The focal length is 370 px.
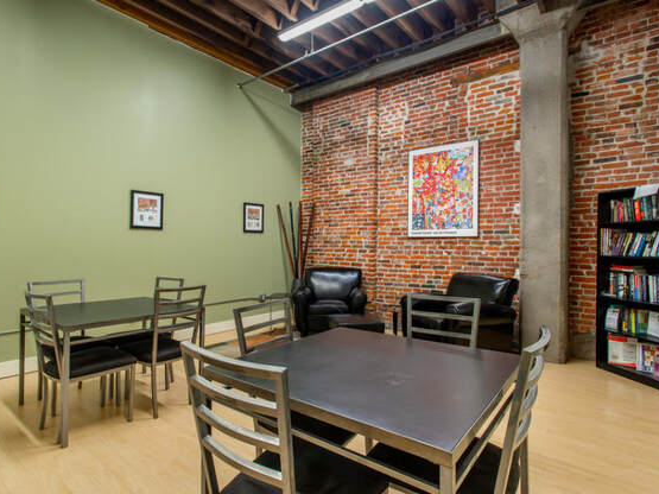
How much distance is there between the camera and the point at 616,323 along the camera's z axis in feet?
11.8

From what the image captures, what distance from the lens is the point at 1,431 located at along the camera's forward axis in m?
2.31

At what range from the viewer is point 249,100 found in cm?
551

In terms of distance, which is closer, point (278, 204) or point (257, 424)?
point (257, 424)

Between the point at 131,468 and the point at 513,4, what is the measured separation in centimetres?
523

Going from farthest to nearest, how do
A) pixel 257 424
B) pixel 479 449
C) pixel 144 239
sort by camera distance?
pixel 144 239 → pixel 257 424 → pixel 479 449

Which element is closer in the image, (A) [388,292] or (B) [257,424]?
(B) [257,424]

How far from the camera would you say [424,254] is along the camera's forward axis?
511cm

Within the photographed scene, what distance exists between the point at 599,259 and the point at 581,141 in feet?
4.23

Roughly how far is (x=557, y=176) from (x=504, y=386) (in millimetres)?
3365

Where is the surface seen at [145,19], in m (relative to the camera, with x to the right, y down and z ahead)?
(-2.12, -2.61, 4.19)

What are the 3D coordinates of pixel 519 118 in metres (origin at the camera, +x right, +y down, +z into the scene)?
(2.20, -1.49, 4.38)

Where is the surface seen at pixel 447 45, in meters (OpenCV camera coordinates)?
(1.45, -2.49, 4.65)

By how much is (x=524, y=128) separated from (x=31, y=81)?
4.95 meters

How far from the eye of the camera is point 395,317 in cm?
409

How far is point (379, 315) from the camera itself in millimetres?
5525

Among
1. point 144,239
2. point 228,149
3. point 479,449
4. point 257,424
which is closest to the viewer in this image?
point 479,449

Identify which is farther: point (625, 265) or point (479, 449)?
point (625, 265)

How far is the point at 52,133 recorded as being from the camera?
3522 millimetres

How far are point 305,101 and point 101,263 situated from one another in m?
3.96

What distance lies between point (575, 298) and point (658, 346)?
0.89 meters

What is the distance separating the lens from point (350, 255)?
583cm

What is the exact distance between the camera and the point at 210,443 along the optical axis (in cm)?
111
